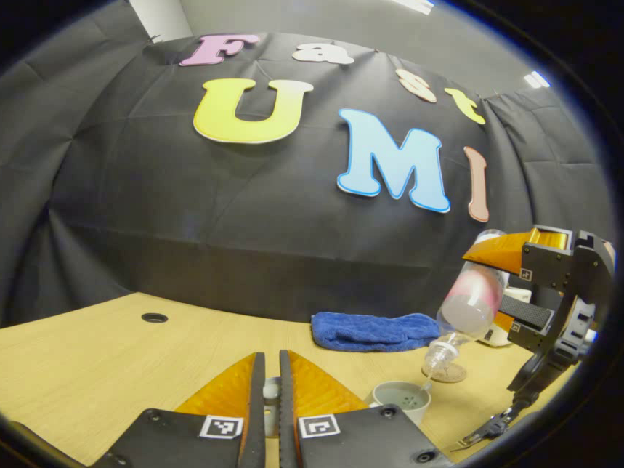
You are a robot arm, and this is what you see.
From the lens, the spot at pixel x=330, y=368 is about 32.7 centimeters away.
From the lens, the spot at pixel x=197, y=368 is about 24.3 centimeters away.
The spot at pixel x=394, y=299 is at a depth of 61.3 centimeters.
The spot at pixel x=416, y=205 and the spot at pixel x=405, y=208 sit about 4.2 centimeters from each other.
